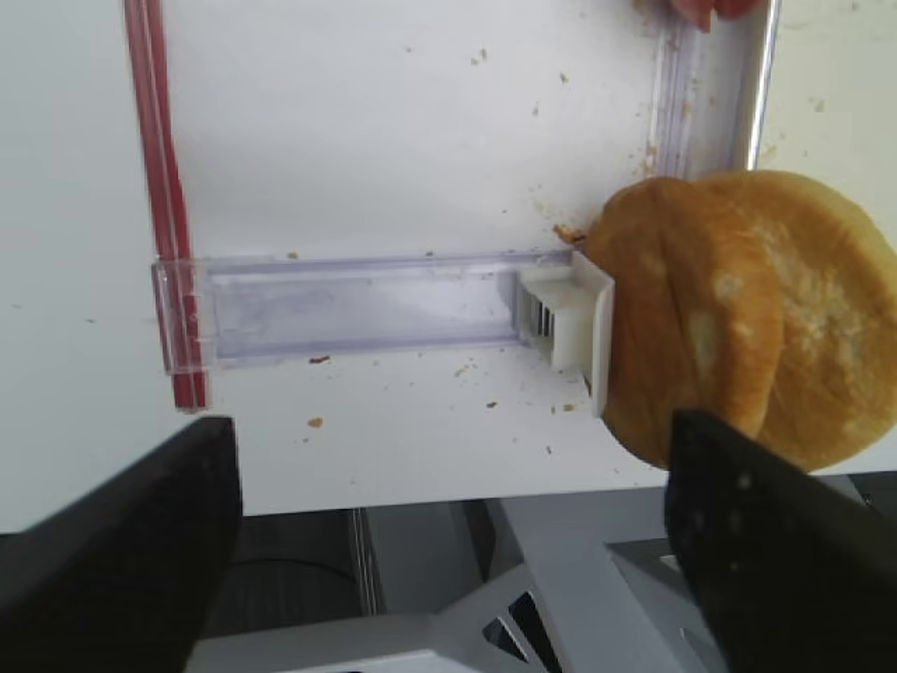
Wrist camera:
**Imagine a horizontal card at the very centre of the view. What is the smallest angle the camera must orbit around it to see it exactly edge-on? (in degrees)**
66

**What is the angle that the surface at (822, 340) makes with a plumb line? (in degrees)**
35

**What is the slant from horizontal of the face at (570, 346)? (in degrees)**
15

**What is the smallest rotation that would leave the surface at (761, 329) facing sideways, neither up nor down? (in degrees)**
74

